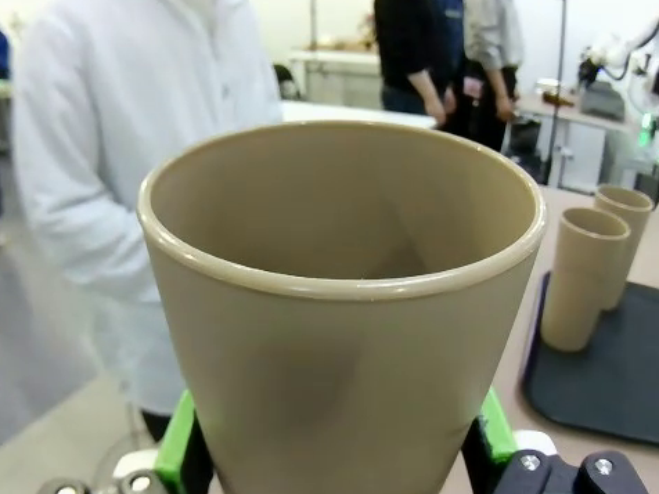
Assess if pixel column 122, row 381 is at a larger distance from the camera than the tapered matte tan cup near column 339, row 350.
yes
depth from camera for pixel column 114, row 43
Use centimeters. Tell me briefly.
53.9cm from the camera.
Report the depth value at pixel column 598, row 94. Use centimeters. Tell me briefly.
Looks like 199.5cm.
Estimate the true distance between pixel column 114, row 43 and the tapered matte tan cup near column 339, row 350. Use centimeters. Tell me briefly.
Roughly 59.9cm.
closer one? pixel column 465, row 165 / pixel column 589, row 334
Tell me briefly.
Should be pixel column 465, row 165.
